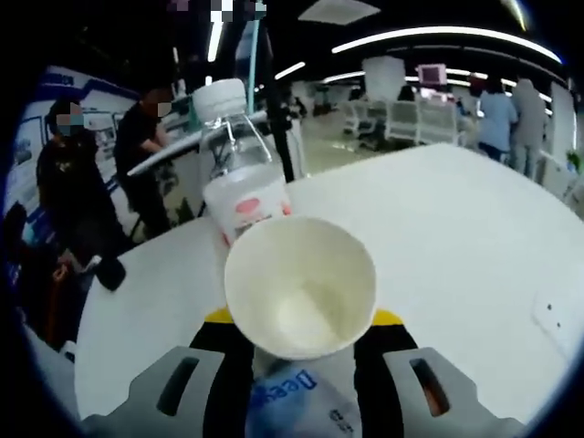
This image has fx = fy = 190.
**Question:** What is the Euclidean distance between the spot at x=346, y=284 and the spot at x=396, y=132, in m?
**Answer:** Roughly 2.558 metres.

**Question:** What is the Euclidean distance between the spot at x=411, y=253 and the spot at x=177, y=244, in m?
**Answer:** Roughly 0.340 metres.

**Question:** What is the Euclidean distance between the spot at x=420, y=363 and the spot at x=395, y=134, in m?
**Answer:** Roughly 2.602 metres.

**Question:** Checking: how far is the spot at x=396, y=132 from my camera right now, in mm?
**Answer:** Roughly 2045 millimetres.

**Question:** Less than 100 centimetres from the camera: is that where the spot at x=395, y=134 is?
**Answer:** No.

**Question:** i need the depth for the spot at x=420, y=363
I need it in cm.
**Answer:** Roughly 4.8 centimetres.

